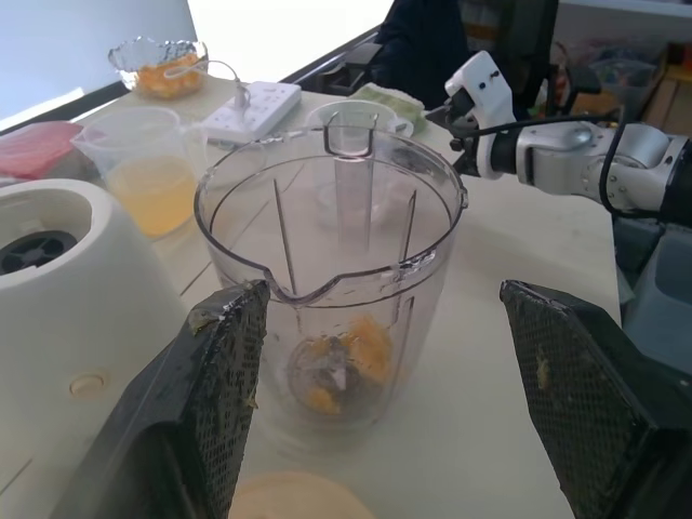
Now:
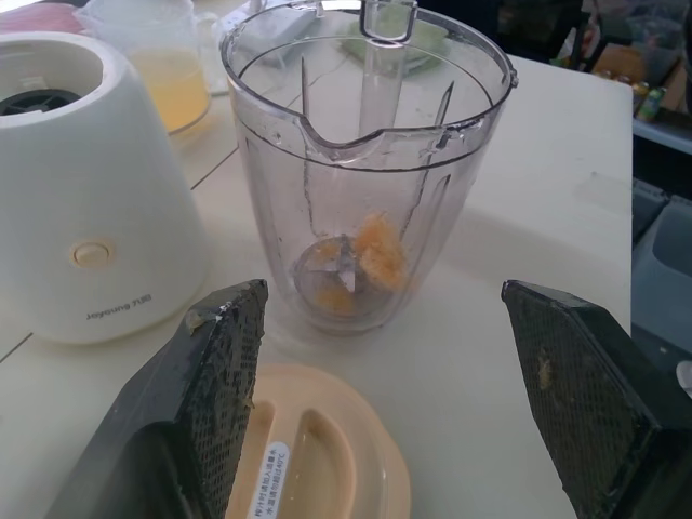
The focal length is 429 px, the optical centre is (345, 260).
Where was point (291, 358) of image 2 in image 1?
[291, 461]
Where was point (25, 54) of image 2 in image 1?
[23, 202]
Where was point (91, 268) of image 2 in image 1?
[89, 395]
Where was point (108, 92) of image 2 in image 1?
[98, 237]
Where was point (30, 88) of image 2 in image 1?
[29, 231]
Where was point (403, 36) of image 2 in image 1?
[366, 150]
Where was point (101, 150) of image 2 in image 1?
[92, 289]
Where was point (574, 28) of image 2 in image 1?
[546, 79]
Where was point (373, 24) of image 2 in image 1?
[336, 142]
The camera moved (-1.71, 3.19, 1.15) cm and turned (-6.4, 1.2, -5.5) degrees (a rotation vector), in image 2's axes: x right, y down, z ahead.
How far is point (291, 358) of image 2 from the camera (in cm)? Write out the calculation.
Same point in image 1: (291, 461)
Lens distortion: small
Without the rotation = (291, 461) rotated by (6.4, -1.2, 5.5) degrees = (268, 400)
Parallax in y = 400 - 358 = 42 px
Pixels from centre = 400 - 260 = 140 px
Depth = (focal length · move down - pixels from centre · move ahead) / parallax = (429 · 3.19 - 140 · 1.15) / 42 = (1368.51 - 161) / 42 = 1207.51 / 42 = 28.8 cm
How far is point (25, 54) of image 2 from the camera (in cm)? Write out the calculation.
Same point in image 1: (23, 202)
Lens distortion: small
Without the rotation = (23, 202) rotated by (6.4, -1.2, 5.5) degrees = (10, 118)
Parallax in y = 118 - 54 = 64 px
Pixels from centre = 118 - 260 = -142 px
Depth = (focal length · move down - pixels from centre · move ahead) / parallax = (429 · 3.19 - (-142) · 1.15) / 64 = (1368.51 - (-163.3)) / 64 = 1531.81 / 64 = 23.9 cm
